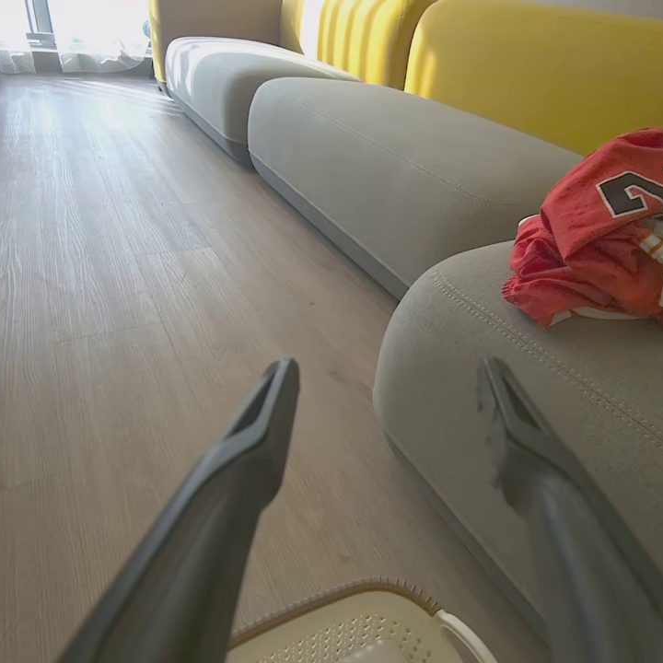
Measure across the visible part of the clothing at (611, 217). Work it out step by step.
True size ≈ 16.1 cm
Edges: (607, 317), (615, 138)
Size in the image = √((615 − 607)² + (317 − 138)²) = 179 px
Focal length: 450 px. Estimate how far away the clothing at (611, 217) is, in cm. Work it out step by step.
Distance = focal length × true size / size in the image = 450 × 16.1 / 179 = 40.5 cm
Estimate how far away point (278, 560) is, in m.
0.55
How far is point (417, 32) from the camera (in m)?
1.68
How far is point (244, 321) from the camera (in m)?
0.95
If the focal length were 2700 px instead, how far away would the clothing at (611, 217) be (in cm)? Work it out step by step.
Distance = focal length × true size / size in the image = 2700 × 16.1 / 179 = 242.8 cm
